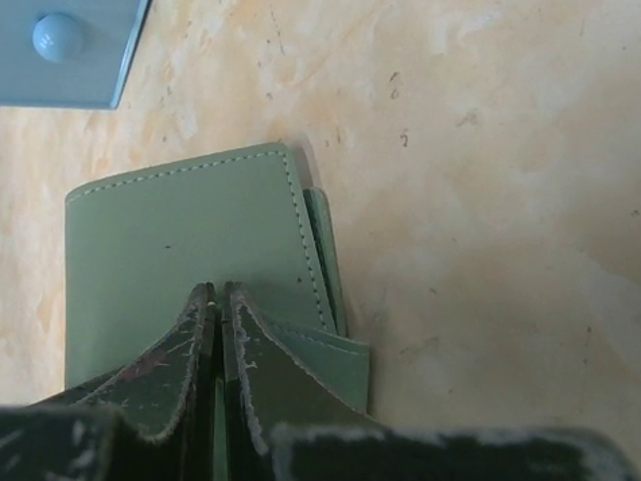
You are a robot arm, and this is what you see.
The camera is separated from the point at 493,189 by 12.5 cm.
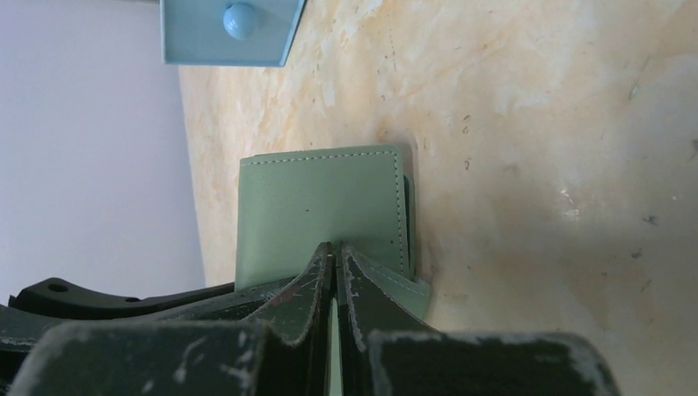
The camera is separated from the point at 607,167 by 9.2 cm.
